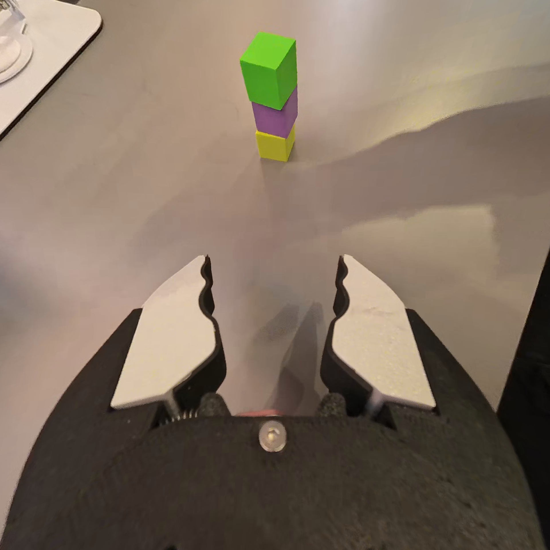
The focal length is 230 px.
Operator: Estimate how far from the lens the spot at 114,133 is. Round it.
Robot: I'd say 23 cm.
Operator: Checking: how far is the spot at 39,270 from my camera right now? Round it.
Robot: 20 cm from the camera.
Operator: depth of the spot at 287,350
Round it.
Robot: Its depth is about 16 cm.
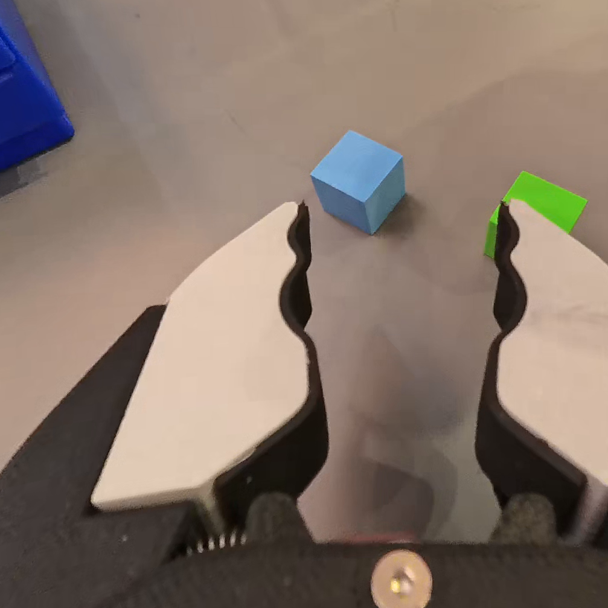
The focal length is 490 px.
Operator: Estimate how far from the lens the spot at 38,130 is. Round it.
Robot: I'd say 23 cm.
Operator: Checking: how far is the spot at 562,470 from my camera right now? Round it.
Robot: 6 cm from the camera.
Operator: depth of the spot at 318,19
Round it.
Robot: Its depth is about 25 cm.
